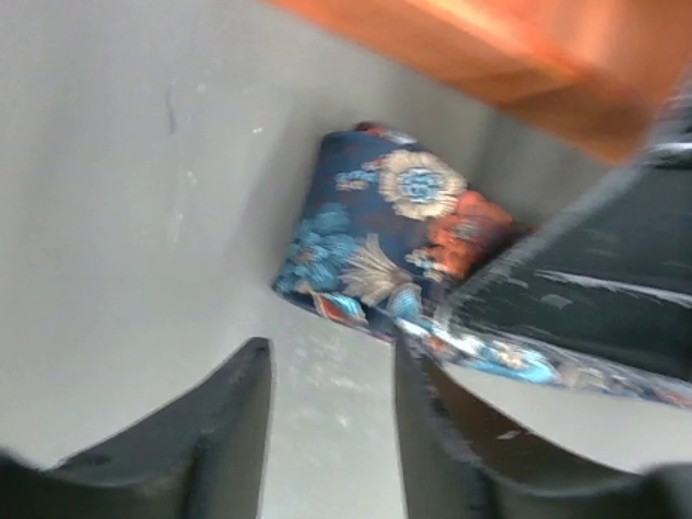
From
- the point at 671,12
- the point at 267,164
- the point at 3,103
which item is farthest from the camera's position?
the point at 671,12

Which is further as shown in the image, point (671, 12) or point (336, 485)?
point (671, 12)

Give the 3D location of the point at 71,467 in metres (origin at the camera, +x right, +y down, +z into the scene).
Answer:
(-0.033, 0.025, 0.068)

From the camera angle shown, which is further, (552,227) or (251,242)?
(251,242)

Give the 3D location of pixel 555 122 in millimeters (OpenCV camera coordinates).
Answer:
(78, -51, 222)

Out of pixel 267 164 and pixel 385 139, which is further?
pixel 267 164

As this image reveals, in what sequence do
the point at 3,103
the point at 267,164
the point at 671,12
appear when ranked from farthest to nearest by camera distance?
the point at 671,12, the point at 267,164, the point at 3,103

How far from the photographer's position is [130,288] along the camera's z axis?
0.185 meters

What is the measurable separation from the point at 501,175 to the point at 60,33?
16.1 centimetres

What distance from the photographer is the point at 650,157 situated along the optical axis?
0.152 metres

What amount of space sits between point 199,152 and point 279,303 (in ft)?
0.187

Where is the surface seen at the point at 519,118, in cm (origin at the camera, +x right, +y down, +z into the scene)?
(6.7, -5.5, 23.0)

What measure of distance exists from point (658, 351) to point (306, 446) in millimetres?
120

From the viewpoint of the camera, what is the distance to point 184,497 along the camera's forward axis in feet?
0.206

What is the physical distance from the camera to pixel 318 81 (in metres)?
0.202

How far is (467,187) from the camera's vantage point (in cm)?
18.3

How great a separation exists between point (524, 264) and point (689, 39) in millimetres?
123

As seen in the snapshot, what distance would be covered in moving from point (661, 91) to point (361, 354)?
155 millimetres

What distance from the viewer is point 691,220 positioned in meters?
0.152

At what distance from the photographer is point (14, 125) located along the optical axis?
169mm

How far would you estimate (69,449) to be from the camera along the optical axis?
18.2 cm

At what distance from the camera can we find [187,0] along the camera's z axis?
184 mm

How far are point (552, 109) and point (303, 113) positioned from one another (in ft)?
0.287
